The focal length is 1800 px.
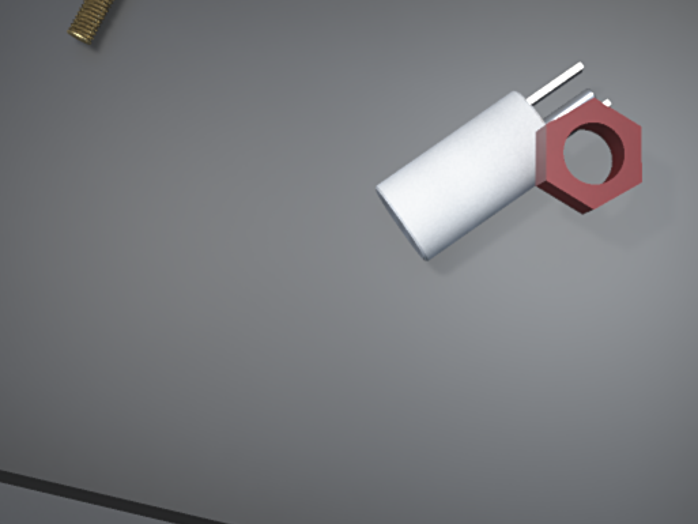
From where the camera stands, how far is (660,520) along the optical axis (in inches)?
19.38

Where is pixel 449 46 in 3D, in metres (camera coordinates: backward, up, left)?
(-0.514, 0.062, -0.029)

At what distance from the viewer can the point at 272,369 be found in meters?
0.505

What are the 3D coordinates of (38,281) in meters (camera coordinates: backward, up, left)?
(-0.513, -0.005, 0.088)

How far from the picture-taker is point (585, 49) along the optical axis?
511 millimetres

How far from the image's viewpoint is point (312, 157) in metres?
0.512

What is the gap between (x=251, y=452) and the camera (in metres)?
0.502

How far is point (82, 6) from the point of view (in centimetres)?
51.4

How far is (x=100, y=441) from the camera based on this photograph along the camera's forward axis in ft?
1.659

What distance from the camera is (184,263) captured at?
511 millimetres

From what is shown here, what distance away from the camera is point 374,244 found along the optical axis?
0.508 meters

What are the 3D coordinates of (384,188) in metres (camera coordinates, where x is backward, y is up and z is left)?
(-0.486, 0.020, -0.010)
